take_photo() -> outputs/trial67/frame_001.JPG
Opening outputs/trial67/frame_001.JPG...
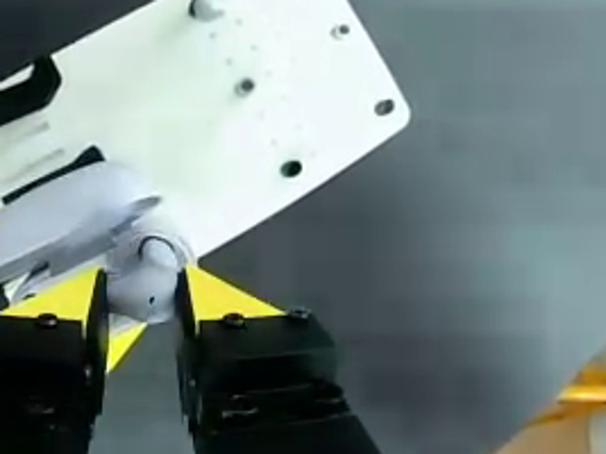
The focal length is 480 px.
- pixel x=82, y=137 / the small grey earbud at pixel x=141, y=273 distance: 19.4 cm
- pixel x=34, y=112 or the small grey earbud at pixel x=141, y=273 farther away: pixel x=34, y=112
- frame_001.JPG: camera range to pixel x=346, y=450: 7.4 cm
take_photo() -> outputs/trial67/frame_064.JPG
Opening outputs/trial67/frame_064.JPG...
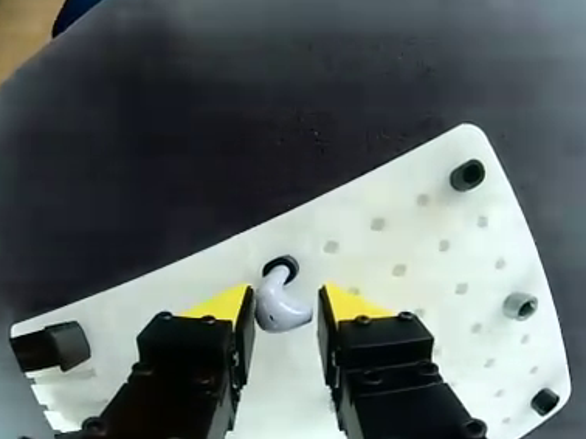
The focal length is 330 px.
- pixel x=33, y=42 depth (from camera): 111.2 cm
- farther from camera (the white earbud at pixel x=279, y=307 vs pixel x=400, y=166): pixel x=400, y=166
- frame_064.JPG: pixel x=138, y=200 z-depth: 14.7 cm
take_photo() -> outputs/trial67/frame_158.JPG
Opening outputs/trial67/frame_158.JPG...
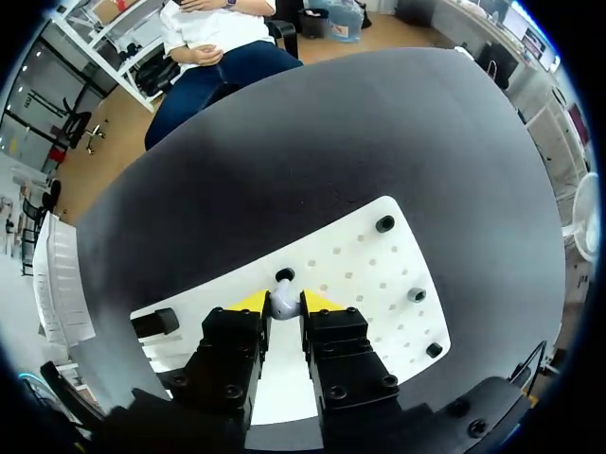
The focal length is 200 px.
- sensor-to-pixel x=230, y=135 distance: 18.2 cm
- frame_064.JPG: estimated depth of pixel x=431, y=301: 12.0 cm
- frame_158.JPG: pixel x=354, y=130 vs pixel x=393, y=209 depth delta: 2.3 cm
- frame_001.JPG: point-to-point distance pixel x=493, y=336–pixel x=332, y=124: 23.9 cm
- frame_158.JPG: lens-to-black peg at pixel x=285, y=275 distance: 13.4 cm
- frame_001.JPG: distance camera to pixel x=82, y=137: 26.9 cm
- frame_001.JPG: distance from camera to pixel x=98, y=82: 26.8 cm
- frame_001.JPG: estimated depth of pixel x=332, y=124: 31.8 cm
